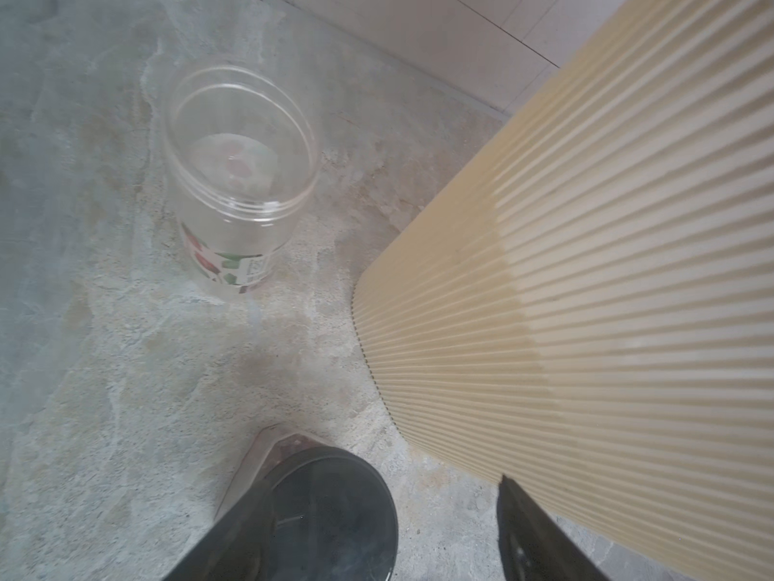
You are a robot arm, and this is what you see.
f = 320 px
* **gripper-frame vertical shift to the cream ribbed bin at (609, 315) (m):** 0.032 up
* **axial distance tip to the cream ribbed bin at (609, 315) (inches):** 1.6
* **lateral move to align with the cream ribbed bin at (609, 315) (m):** 0.079 right
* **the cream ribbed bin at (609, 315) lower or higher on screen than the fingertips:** higher
